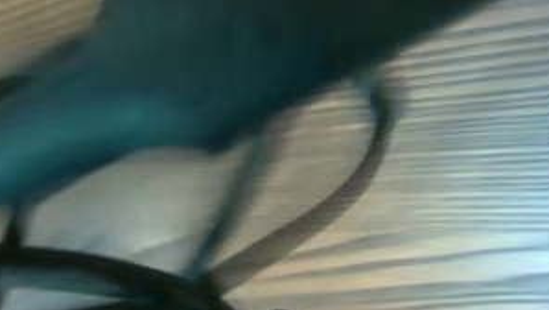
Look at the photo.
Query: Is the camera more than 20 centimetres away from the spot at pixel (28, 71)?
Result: Yes
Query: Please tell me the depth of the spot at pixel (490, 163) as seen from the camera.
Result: 20.5 centimetres
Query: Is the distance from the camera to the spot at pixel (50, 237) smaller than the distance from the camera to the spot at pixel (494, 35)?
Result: No
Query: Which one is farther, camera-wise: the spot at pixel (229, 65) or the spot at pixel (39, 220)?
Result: The spot at pixel (39, 220)
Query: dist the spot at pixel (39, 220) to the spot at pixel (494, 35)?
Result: 30.3 centimetres
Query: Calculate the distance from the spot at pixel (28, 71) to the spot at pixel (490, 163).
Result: 24.2 centimetres
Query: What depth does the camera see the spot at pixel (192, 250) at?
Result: 31.3 centimetres
